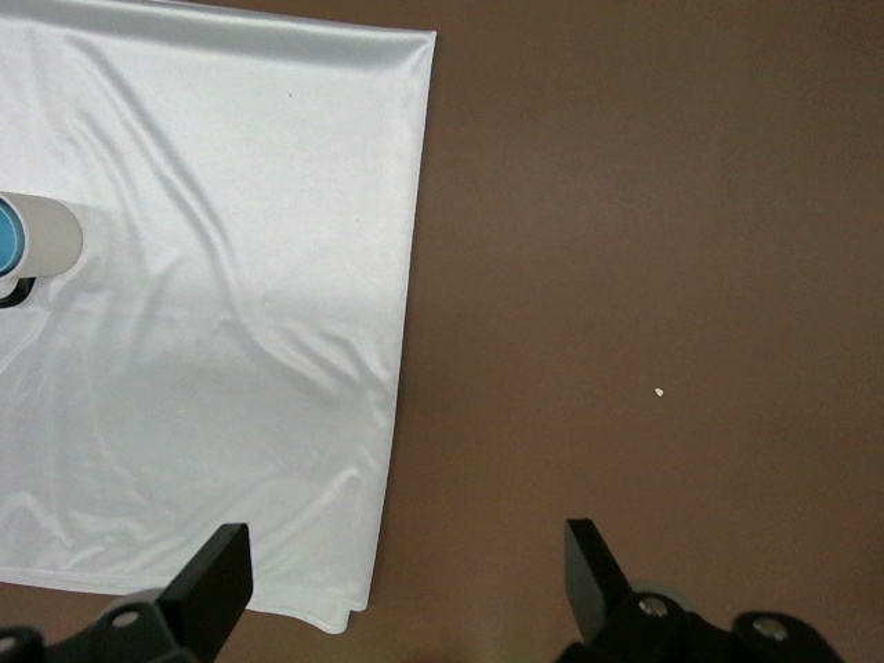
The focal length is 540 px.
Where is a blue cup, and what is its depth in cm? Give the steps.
Location: (10, 224)
Edge pixels: (12, 207), (12, 270)
Size in pixels = 270 − 207 = 63 px
Actual size ≈ 5.9 cm
Distance = focal length × actual size ÷ size in pixels = 540 × 5.9 ÷ 63 = 50.6 cm
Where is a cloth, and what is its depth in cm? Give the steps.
Location: (200, 379)
Edge pixels: (33, 293), (403, 333)
Size in pixels = √((403 − 33)² + (333 − 293)²) = 372 px
Actual size ≈ 42.8 cm
Distance = focal length × actual size ÷ size in pixels = 540 × 42.8 ÷ 372 = 62.1 cm
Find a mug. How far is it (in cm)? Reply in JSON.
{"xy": [42, 235], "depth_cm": 53.9}
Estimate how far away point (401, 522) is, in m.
0.65
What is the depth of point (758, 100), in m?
0.56
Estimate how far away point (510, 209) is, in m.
0.58
